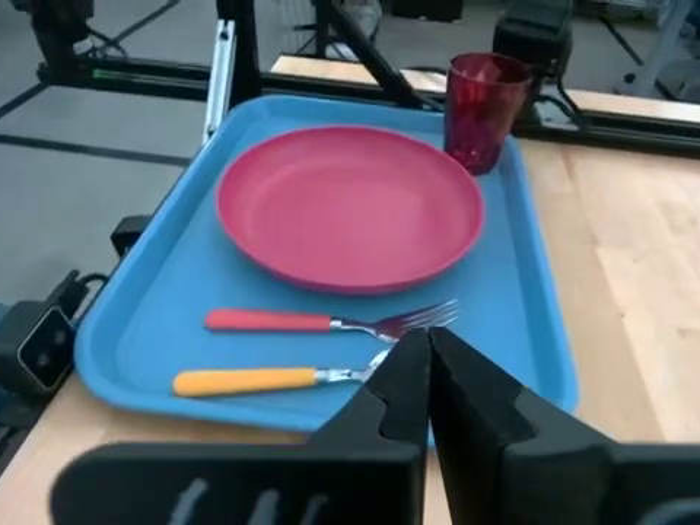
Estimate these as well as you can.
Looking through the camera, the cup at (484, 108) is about 0.473 m away.
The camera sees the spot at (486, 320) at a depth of 0.378 m.
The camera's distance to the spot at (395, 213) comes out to 0.468 m.
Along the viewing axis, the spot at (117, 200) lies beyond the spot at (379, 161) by 1.396 m.
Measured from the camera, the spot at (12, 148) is 2.175 m away.
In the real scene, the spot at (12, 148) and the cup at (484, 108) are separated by 2.387 m, point to point.
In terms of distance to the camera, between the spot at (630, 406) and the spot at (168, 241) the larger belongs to the spot at (168, 241).
